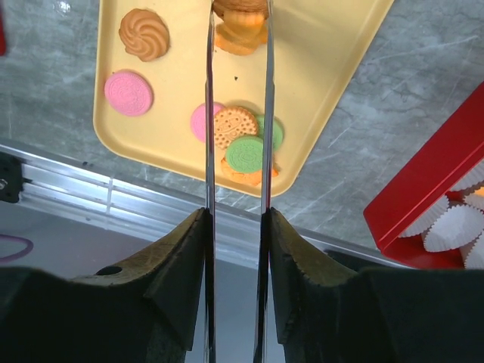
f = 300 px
What is the camera-relative position of the orange cookie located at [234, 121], in centimeters, with the axes x right, y down, z forward?
=> [-1.3, -5.6, 28.6]
